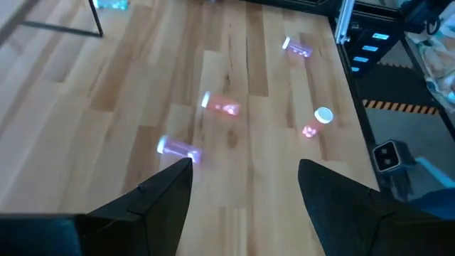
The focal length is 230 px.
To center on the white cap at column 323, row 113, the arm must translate right.
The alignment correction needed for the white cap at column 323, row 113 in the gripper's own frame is 0.138 m right and 0.045 m down.
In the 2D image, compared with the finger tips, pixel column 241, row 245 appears lower.
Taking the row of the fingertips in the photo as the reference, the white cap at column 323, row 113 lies above it.
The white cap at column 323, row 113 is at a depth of 0.365 m.
